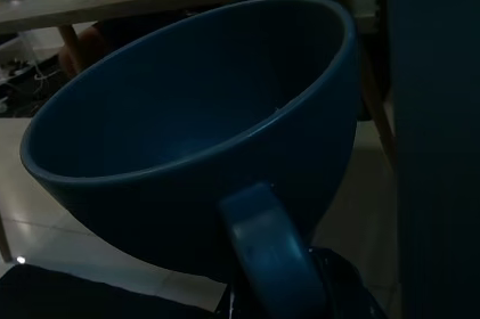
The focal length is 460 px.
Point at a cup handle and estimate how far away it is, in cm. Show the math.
Location: (274, 254)
Edges: (244, 270), (303, 242)
Apparent span = sqrt((303 - 244)^2 + (270 - 242)^2) = 65 px
Physical span: about 1.2 cm
Distance from the camera = focal length * physical span / apparent span = 460 * 1.2 / 65 = 8.5 cm
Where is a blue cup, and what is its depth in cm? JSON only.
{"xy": [255, 139], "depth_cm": 8.8}
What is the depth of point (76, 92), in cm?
15.7
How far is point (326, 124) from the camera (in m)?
0.098
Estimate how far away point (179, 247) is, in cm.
10.6
